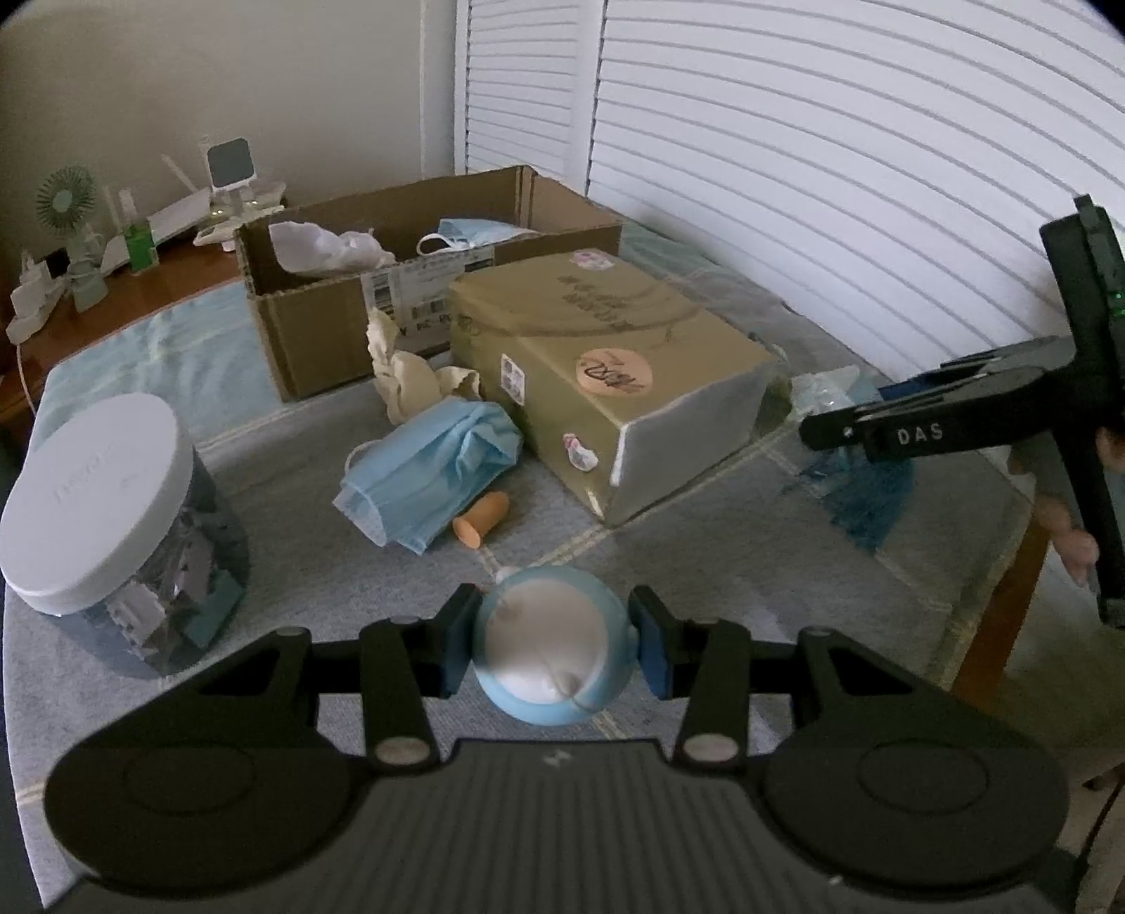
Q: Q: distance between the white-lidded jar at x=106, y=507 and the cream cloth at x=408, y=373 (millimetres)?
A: 150 millimetres.
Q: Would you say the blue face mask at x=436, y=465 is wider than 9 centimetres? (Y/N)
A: N.
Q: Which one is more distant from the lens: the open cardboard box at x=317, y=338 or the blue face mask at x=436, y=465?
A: The open cardboard box.
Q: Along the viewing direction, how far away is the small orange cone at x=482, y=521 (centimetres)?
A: 20.6 centimetres.
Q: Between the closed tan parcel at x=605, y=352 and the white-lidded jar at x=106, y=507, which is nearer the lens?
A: The white-lidded jar.
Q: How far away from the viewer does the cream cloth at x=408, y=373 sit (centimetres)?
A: 23.9 centimetres.
